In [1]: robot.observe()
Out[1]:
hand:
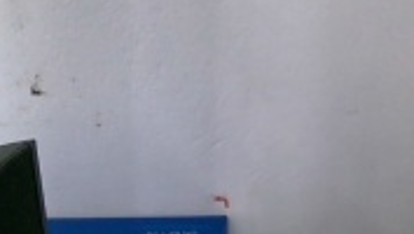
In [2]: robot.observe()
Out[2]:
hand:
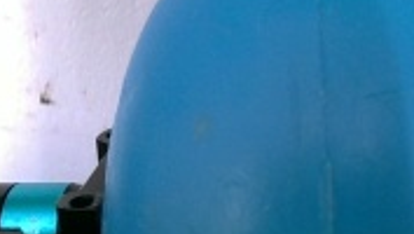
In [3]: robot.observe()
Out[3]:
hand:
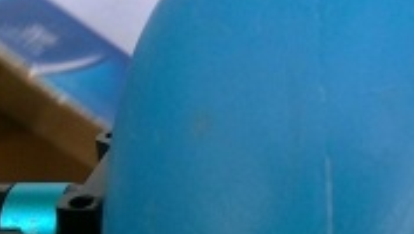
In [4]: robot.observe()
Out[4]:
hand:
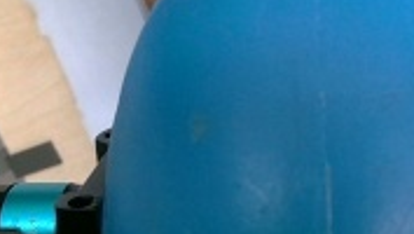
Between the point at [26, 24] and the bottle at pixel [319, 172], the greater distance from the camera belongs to the point at [26, 24].
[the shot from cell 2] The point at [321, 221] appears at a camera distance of 6.4 centimeters.
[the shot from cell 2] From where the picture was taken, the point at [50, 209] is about 9.2 centimeters away.
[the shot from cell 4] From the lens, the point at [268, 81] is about 6.9 centimeters away.
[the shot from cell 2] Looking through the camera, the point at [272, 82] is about 6.9 centimeters away.
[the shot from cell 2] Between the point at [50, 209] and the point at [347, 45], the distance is 5.8 centimeters.
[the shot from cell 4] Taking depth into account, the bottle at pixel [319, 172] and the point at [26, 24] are 34.6 centimeters apart.
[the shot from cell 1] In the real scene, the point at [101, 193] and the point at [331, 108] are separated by 15.8 centimeters, point to point.
